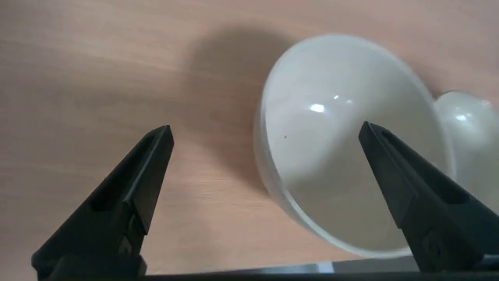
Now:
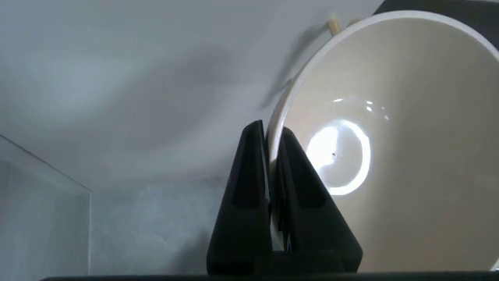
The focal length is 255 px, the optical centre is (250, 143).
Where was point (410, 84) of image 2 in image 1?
out of view
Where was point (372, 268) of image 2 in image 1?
out of view
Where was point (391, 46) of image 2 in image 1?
out of view
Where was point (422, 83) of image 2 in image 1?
out of view
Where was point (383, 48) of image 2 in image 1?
out of view
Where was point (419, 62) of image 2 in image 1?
out of view
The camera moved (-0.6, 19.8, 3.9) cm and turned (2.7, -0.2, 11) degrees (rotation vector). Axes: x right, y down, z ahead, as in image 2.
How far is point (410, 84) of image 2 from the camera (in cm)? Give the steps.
Same point in image 1: out of view, so can't triangulate
Depth by eye ≈ 14.9 cm
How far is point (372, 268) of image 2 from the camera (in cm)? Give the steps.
Same point in image 1: out of view, so can't triangulate
Depth by eye ≈ 15.2 cm
